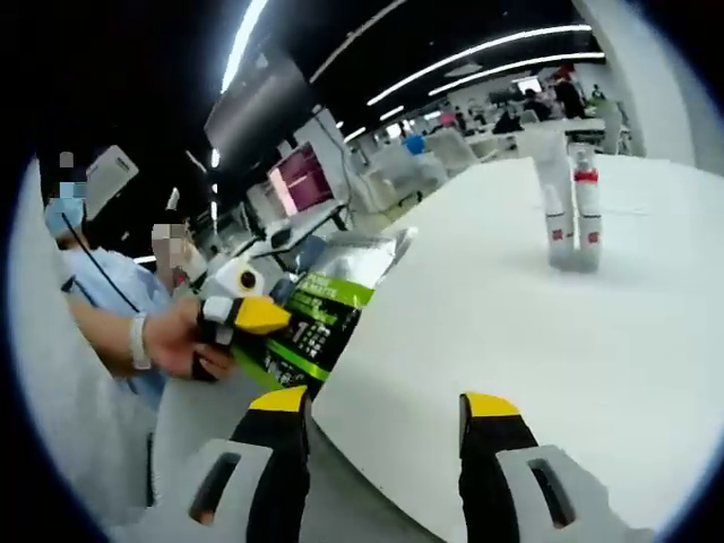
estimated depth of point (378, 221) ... 3.396m
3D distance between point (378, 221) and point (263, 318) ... 3.368m
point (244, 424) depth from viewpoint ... 0.066m
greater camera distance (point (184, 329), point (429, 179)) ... point (429, 179)
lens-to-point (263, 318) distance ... 0.162m
